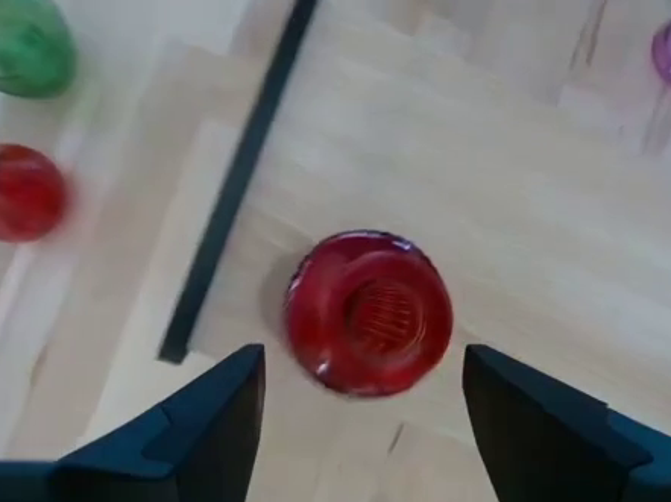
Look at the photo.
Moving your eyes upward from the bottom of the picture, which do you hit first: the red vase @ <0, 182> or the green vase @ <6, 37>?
The red vase
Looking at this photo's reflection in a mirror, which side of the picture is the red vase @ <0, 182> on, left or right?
Right
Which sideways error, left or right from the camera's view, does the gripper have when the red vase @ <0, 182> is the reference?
Right
